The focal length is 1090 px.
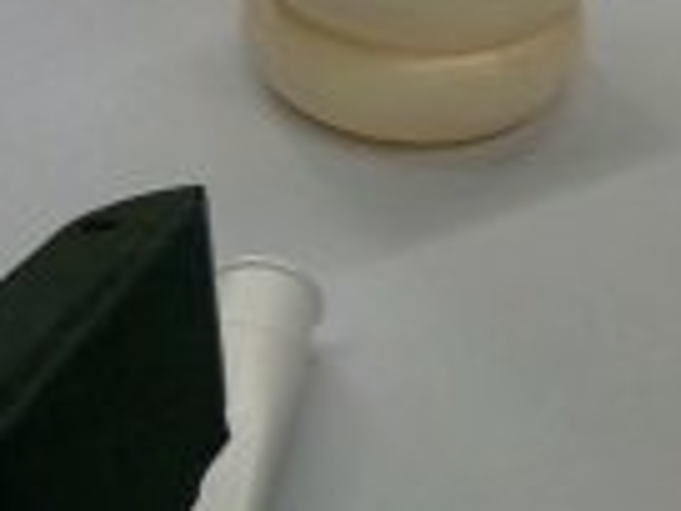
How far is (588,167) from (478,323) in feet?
0.234

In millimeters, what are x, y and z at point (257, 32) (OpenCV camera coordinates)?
(-23, -65, 322)

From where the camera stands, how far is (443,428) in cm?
24.6

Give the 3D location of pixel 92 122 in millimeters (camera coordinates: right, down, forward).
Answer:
(-68, -38, 325)

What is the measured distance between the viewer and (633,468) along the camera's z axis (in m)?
0.236

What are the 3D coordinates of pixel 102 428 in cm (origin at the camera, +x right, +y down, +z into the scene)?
(-1.5, 1.1, 7.9)

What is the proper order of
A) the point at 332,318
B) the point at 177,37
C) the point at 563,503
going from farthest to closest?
1. the point at 177,37
2. the point at 332,318
3. the point at 563,503

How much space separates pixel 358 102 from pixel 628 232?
3.28 inches

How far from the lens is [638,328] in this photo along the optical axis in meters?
0.265

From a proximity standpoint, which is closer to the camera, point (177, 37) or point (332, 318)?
point (332, 318)

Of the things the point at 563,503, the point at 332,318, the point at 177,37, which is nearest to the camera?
the point at 563,503

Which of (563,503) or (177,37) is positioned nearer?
(563,503)

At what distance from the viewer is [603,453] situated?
9.41 inches

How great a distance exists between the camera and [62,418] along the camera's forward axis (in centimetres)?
7.3

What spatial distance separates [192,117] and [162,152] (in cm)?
1.7

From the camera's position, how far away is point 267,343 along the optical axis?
235 mm

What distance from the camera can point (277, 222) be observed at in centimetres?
29.5

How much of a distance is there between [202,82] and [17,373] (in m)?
0.276

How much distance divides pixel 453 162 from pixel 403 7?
5.2 cm

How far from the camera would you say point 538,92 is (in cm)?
30.9

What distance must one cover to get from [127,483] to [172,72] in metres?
0.272

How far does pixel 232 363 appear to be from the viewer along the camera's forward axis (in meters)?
0.231
